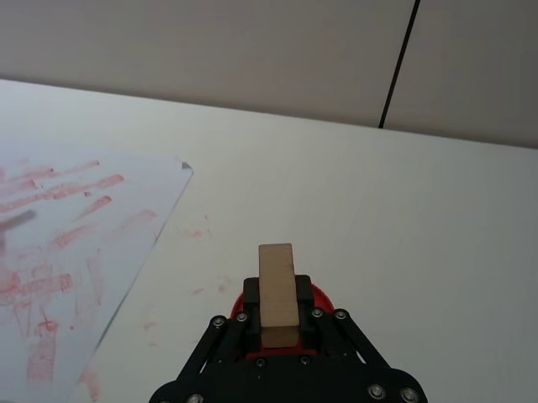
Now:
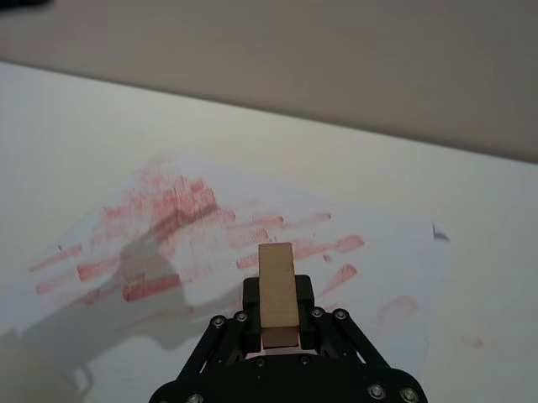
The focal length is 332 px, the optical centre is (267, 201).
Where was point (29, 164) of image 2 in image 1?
out of view
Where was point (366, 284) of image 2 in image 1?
[117, 207]
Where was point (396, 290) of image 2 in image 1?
[141, 207]
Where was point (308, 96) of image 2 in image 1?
[90, 68]
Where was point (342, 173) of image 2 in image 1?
[118, 130]
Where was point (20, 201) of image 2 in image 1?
out of view
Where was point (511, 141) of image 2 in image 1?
[252, 95]
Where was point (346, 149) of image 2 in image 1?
[126, 111]
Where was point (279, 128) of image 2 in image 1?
[66, 99]
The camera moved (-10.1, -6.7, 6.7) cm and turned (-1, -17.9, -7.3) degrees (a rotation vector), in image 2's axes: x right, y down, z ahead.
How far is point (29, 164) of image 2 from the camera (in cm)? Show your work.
In image 1: out of view, so can't triangulate
Depth by eye ≈ 36.9 cm
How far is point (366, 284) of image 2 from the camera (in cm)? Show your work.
In image 1: (117, 207)
Lens distortion: small
With the camera's turn undone = (117, 207) rotated by (1, 17.9, 7.3) degrees = (230, 190)
Disparity in x = 230 − 366 = -136 px
Pixels from centre = 230 − 267 = -37 px
Depth = (focal length × move right − pixels from centre × move ahead) / disparity = (332 × (-10.1) − (-37) × 6.7) / (-136) = (-3353.2 − (-247.9)) / (-136) = -3105.3 / (-136) = 22.8 cm
